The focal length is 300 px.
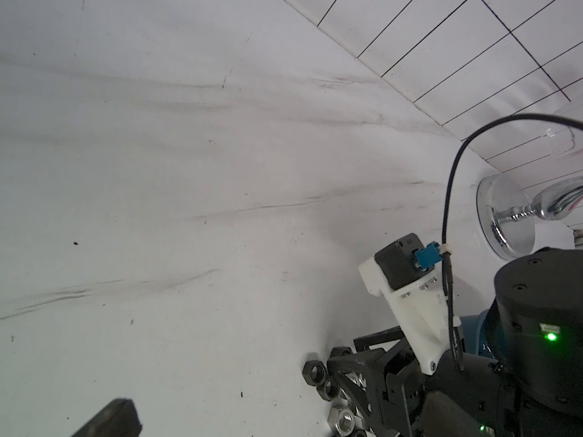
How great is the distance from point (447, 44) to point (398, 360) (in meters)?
0.408

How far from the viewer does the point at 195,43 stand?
321 mm

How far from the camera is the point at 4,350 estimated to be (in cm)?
18.0

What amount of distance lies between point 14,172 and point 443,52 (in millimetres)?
519

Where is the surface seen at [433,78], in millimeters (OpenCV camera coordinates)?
(212, -197, 491)

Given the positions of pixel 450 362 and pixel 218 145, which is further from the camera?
pixel 218 145

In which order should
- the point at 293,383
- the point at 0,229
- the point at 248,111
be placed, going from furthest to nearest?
1. the point at 248,111
2. the point at 293,383
3. the point at 0,229

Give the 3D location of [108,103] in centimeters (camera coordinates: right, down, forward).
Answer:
(-16.0, -9.3, 25.6)

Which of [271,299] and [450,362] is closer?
[450,362]

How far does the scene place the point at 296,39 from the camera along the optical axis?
1.334 feet

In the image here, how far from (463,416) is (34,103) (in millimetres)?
315

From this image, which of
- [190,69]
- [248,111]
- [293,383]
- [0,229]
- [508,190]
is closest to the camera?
[0,229]

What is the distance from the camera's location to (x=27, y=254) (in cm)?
19.9

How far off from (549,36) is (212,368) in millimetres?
550

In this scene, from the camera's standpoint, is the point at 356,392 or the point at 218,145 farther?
the point at 218,145

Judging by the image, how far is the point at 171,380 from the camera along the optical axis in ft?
0.752

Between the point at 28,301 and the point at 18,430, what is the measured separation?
0.252 feet

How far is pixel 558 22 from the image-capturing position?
1.361 feet

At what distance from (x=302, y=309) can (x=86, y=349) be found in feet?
0.639

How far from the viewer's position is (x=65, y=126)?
0.764ft

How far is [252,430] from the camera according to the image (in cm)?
25.5

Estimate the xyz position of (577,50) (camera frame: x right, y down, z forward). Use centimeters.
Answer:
(36.8, -20.3, 43.6)

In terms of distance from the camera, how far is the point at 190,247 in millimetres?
264
